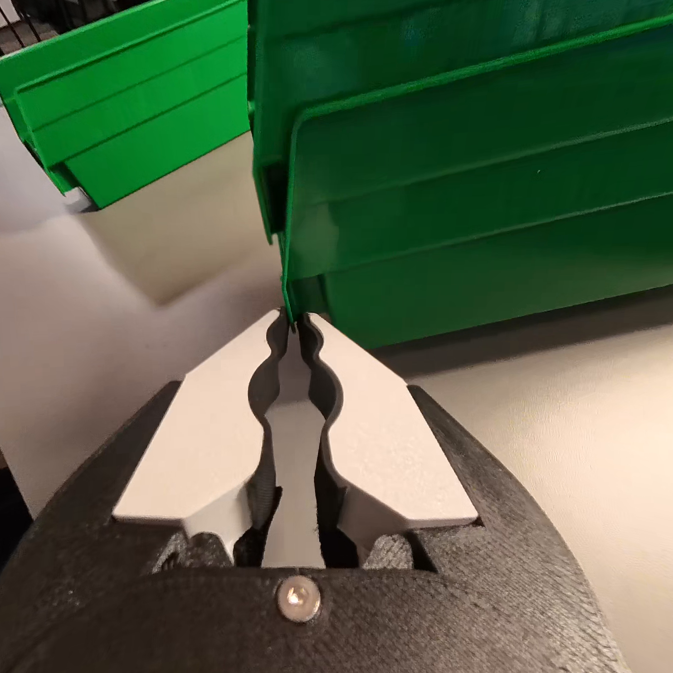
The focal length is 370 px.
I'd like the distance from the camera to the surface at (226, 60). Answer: about 12.9 inches
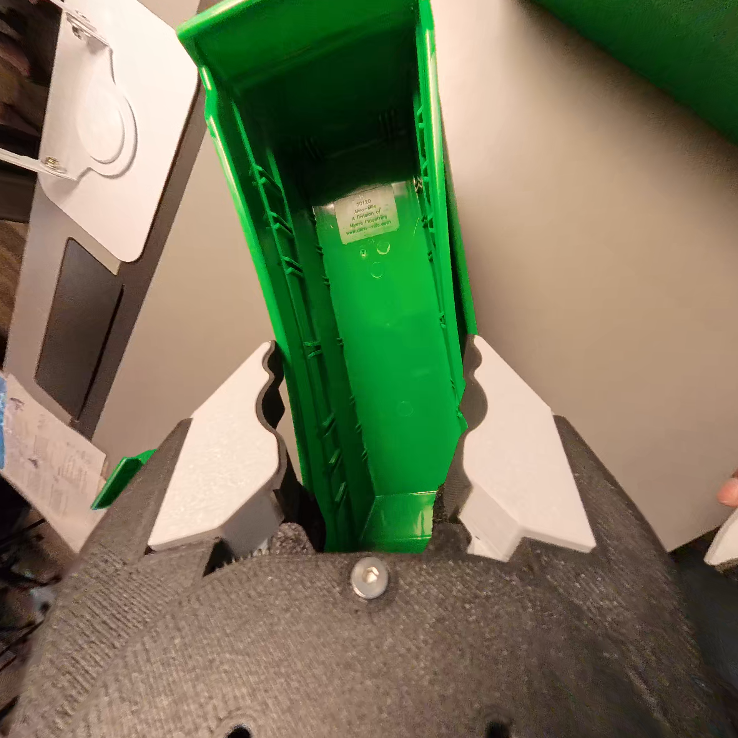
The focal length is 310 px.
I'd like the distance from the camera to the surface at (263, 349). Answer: about 4.7 inches
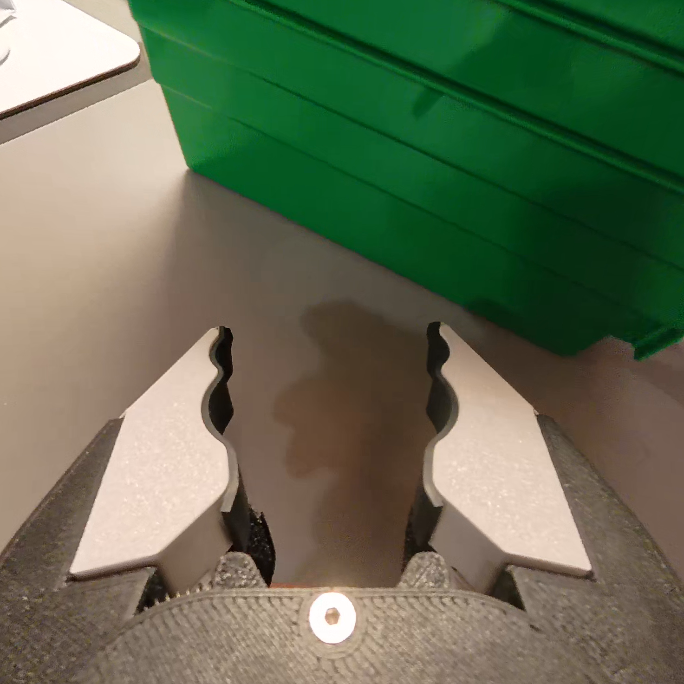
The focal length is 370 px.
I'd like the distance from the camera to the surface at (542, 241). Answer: about 6.4 inches
